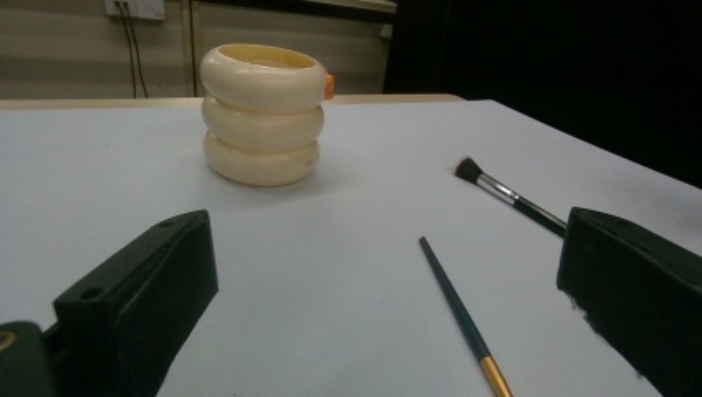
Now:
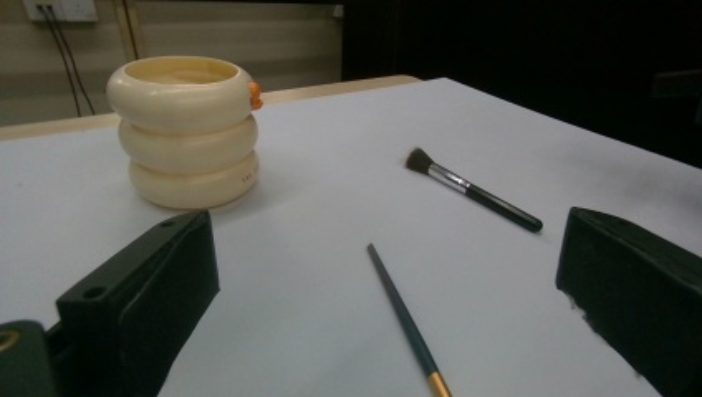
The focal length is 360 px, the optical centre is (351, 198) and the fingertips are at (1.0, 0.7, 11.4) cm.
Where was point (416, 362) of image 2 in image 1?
[467, 345]
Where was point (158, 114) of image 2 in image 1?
[243, 91]
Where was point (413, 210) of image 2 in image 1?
[462, 214]
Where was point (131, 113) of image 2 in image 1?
[220, 87]
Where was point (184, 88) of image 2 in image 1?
[269, 70]
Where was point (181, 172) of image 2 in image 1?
[254, 149]
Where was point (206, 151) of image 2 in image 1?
[279, 131]
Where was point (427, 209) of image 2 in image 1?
[476, 214]
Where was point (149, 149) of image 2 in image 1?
[230, 124]
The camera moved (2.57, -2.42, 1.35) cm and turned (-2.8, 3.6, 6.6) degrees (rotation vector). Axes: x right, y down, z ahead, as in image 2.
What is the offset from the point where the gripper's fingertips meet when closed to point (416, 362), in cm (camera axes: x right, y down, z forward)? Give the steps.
In image 1: (467, 345)
Lens distortion: small
Corrected for the turn = (467, 345) rotated by (2.8, -3.6, -6.6) degrees = (455, 310)
Shift in y = 310 − 362 = -52 px
Pixels from centre = 310 − 198 = 112 px
Depth = (focal length × move down − pixels from centre × move ahead) / shift = (360 × (-2.42) − 112 × 1.35) / (-52) = (-871.2 − 151.2) / (-52) = -1022.4 / (-52) = 19.7 cm
Right of the camera = (x − centre x) × depth / focal length = (416 − 351) × 19.7 / 360 = 3.6 cm
Down from the camera = (y − centre y) × depth / focal length = (362 − 198) × 19.7 / 360 = 9.0 cm
Offset = (right, down, depth) − fingertips = (3.6, 9.0, 19.7) − (1.0, 0.7, 11.4) = (2.6, 8.3, 8.3) cm
Between the fingers? no
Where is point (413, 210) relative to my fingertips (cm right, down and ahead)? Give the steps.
In image 1: (462, 214)
Lens distortion: small
Corrected for the turn = (462, 214) rotated by (2.8, -3.6, -6.6) degrees = (438, 185)
Shift in x = 438 − 413 = 25 px
Pixels from centre = 438 − 351 = 87 px
Depth = (focal length × move right − pixels from centre × move ahead) / shift = (360 × 2.57 − 87 × 1.35) / 25 = (925.2 − 117.45) / 25 = 807.75 / 25 = 32.3 cm
Right of the camera = (x − centre x) × depth / focal length = (413 − 351) × 32.3 / 360 = 5.6 cm
Down from the camera = (y − centre y) × depth / focal length = (210 − 198) × 32.3 / 360 = 1.1 cm
Offset = (right, down, depth) − fingertips = (5.6, 1.1, 32.3) − (1.0, 0.7, 11.4) = (4.6, 0.4, 20.9) cm
Between the fingers? no
